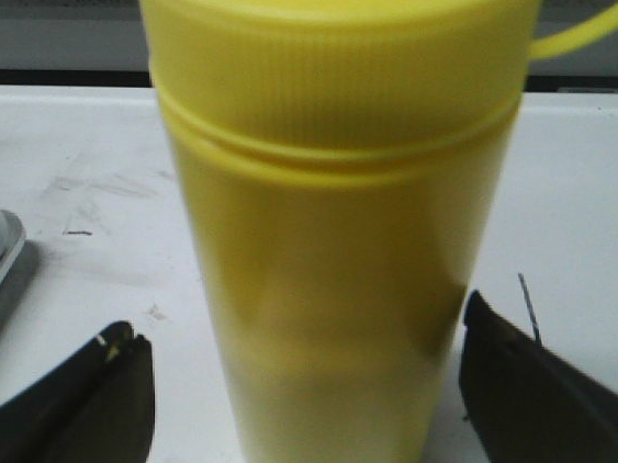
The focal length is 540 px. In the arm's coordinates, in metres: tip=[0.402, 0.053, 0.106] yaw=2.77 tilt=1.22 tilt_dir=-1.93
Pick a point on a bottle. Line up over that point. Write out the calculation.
Bottle: at (340, 93)
Going straight down, the gripper lands at: (305, 356)
Gap right in the image: about 0.008 m
Gap up in the image: about 0.002 m
Image right, in the arm's axes = (cos(yaw), sin(yaw)) = (cos(2.77), sin(2.77)) = (-0.932, 0.363)
Image up, in the arm's axes = (-sin(yaw), cos(yaw)) = (-0.363, -0.932)
Move = gap right * image right + gap up * image up = 0.008 * (-0.932, 0.363) + 0.002 * (-0.363, -0.932) = (-0.008, 0.001) m
Goal = tip + move = (0.402, 0.053) + (-0.008, 0.001) = (0.394, 0.054) m
Distance to move = sqrt((-0.008)^2 + 0.001^2) = 0.008 m
Already lined up (within 0.02 m)? 0.008 < 0.02, so yes
